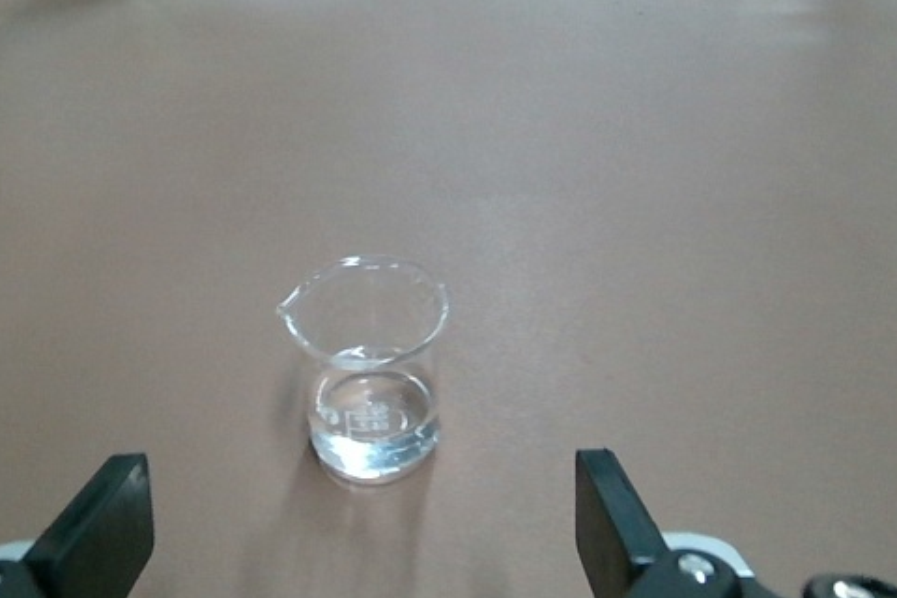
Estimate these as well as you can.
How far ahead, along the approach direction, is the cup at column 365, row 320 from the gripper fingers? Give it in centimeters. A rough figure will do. 14
